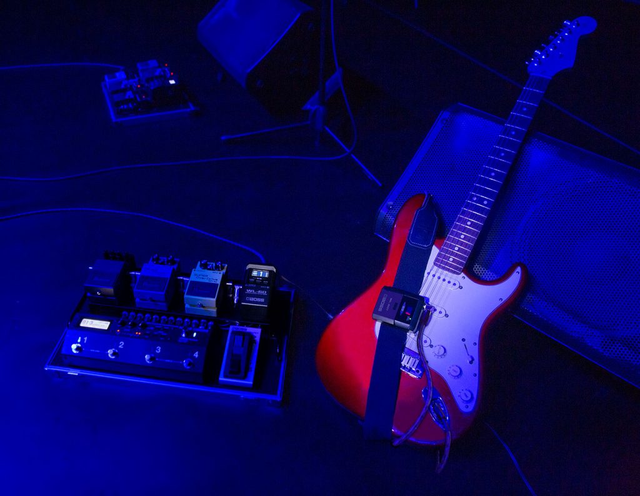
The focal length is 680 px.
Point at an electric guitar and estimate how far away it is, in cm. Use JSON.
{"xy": [444, 285], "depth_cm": 132.5}
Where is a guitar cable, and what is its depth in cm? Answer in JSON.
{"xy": [434, 411], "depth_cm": 123.9}
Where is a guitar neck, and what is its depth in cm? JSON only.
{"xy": [489, 179], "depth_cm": 140.7}
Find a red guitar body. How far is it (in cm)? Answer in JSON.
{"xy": [362, 343], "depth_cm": 130.2}
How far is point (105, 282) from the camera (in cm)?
134.2
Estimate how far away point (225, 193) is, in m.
1.771
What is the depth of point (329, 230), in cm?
169.7
